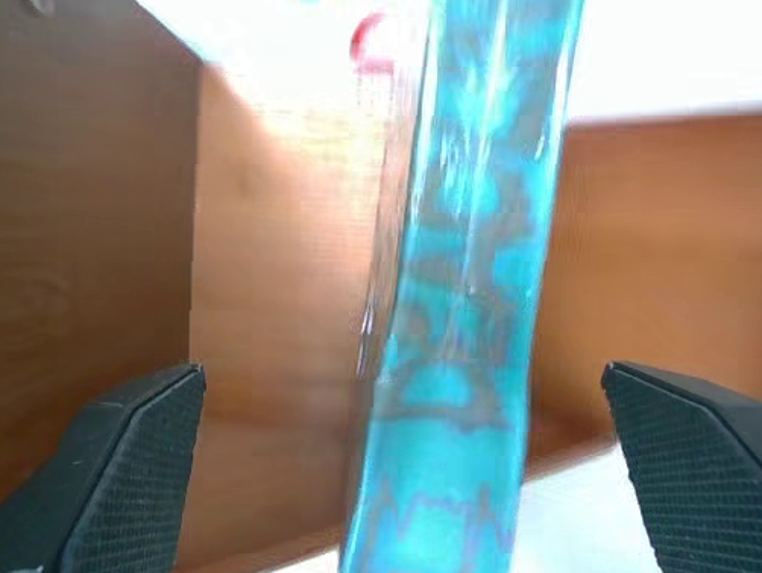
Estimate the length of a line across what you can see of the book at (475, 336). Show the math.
Actual size: about 2.5 cm
Edges: (388, 324), (532, 345)
Apparent size = sqrt((532 - 388)^2 + (345 - 324)^2) = 146 px
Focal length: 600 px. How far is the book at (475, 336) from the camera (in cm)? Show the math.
Depth = focal length * actual size / apparent size = 600 * 2.5 / 146 = 10.3 cm
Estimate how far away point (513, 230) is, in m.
0.10
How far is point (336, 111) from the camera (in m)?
0.26
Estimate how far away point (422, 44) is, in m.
0.09
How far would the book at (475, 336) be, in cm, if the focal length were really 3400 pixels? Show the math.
Depth = focal length * actual size / apparent size = 3400 * 2.5 / 146 = 58.2 cm
